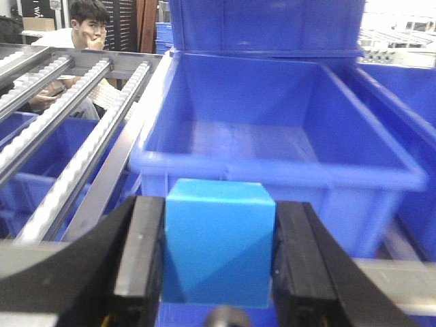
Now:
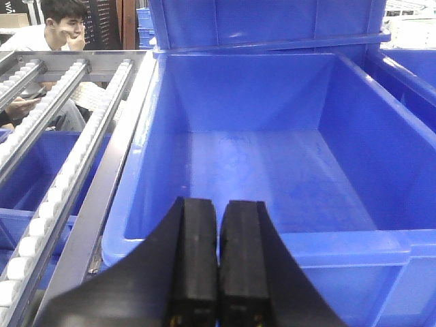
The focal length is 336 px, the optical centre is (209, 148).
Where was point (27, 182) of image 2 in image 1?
[47, 162]
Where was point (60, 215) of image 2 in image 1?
[86, 170]
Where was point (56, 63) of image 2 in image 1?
[84, 59]
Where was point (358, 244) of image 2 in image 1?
[297, 168]
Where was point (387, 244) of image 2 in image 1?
[316, 169]
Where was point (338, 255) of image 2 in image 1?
[283, 171]
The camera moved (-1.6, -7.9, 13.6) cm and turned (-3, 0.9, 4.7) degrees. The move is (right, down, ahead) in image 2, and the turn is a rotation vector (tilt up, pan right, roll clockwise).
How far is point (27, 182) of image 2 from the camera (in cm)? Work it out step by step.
Same point in image 1: (47, 162)
Lens distortion: small
Corrected for the turn = (47, 162) rotated by (3, -0.9, -4.7) degrees = (42, 158)
Parallax in y = 158 - 182 = -24 px
Pixels from centre = 158 - 148 = 10 px
Depth = (focal length * move down - pixels from centre * move ahead) / parallax = (336 * (-7.9) - 10 * 13.6) / (-24) = (-2654.4 - 136) / (-24) = -2790.4 / (-24) = 116.3 cm
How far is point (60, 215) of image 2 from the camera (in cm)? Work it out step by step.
Same point in image 1: (86, 170)
Lens distortion: small
Corrected for the turn = (86, 170) rotated by (3, -0.9, -4.7) degrees = (82, 163)
Parallax in y = 163 - 215 = -52 px
Pixels from centre = 163 - 148 = 15 px
Depth = (focal length * move down - pixels from centre * move ahead) / parallax = (336 * (-7.9) - 15 * 13.6) / (-52) = (-2654.4 - 204) / (-52) = -2858.4 / (-52) = 55.0 cm
